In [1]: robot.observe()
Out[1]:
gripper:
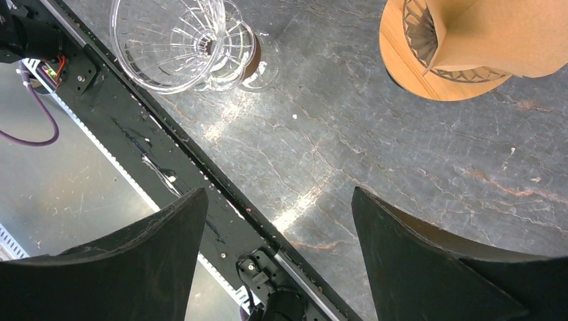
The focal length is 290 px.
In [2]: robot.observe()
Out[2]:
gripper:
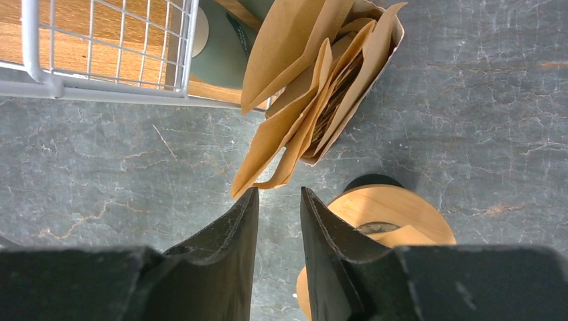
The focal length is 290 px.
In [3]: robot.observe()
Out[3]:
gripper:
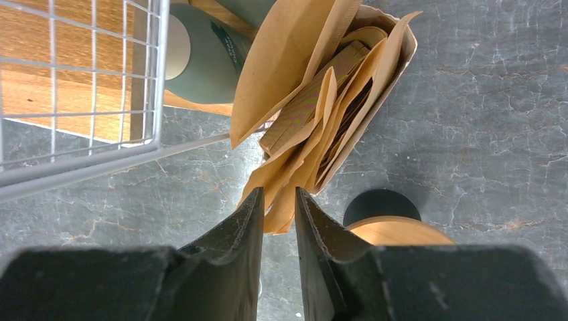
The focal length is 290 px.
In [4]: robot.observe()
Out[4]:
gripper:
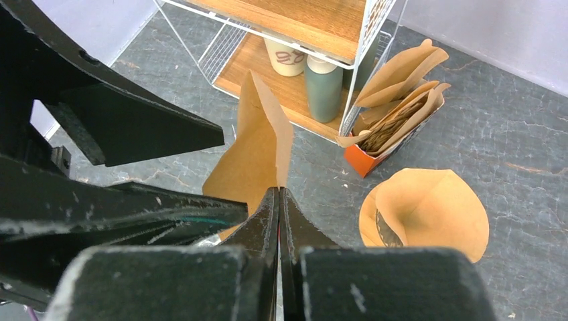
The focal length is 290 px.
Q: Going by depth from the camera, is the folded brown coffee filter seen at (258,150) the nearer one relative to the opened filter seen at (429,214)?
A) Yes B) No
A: A
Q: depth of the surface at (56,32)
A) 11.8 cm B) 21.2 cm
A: A
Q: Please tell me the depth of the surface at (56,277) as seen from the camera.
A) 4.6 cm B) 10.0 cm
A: B
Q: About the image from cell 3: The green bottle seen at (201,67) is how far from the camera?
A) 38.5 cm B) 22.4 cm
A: B
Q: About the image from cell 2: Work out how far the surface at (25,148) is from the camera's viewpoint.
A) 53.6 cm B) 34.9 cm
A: A
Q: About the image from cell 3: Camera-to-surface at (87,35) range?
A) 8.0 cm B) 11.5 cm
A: B
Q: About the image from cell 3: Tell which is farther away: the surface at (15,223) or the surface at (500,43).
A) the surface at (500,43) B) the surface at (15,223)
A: B
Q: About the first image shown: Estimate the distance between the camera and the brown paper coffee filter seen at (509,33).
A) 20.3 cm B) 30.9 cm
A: A
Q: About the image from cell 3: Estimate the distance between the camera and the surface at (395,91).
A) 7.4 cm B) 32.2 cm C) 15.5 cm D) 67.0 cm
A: B
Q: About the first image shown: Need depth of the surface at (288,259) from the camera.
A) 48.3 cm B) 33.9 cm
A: A
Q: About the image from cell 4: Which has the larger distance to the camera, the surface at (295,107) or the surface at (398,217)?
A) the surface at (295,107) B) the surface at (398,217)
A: A
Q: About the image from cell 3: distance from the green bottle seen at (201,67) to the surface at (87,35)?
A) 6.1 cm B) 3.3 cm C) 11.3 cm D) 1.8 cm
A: C
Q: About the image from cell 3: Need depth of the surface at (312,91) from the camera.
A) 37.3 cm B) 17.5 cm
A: B
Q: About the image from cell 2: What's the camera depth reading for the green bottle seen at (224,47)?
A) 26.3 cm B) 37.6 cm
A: A
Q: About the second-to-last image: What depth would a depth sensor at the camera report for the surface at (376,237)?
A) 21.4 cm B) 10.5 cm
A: A
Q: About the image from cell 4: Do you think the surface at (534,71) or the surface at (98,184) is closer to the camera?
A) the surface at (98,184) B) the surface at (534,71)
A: B
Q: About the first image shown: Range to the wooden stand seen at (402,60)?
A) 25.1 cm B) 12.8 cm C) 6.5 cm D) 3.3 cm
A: A
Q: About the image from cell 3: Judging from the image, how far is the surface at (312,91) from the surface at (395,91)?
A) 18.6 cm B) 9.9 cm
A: A
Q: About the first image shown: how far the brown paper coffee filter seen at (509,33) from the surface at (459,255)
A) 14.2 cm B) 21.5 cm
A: B
